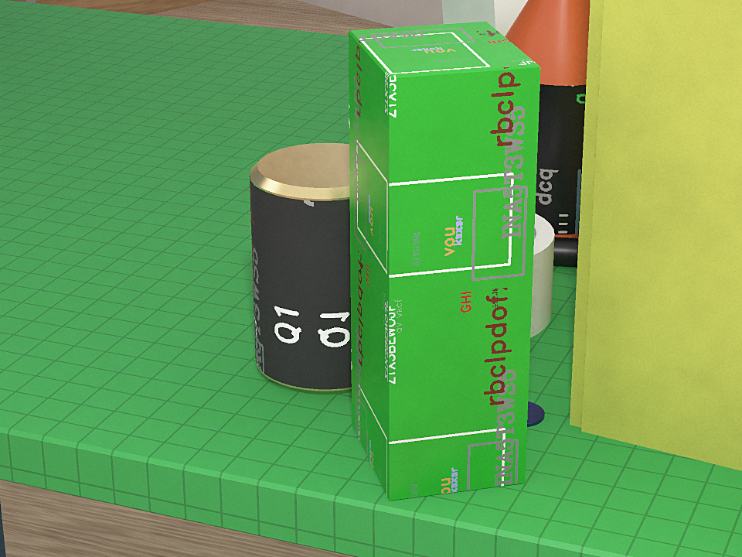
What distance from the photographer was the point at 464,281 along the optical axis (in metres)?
0.717

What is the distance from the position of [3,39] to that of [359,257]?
0.786m

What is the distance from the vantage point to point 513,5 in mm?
1131

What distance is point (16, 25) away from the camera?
149.9 centimetres

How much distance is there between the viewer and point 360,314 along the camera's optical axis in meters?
0.771

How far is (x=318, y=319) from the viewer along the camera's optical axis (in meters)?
0.826

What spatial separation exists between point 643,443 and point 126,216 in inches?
16.26

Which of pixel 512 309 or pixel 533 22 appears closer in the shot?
pixel 512 309

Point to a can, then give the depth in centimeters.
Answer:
(302, 267), 81.6 centimeters

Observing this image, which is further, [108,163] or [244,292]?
[108,163]

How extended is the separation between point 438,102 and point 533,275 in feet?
0.750

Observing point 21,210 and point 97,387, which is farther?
point 21,210

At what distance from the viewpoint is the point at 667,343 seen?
0.771m

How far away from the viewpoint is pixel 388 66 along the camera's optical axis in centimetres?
68.6

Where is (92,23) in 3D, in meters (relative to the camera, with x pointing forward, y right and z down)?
(1.506, -0.248, -0.227)

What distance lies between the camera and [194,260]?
100.6cm

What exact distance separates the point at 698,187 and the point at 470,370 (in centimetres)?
12.7

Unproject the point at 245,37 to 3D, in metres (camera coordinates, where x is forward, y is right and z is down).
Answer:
(1.462, -0.108, -0.208)
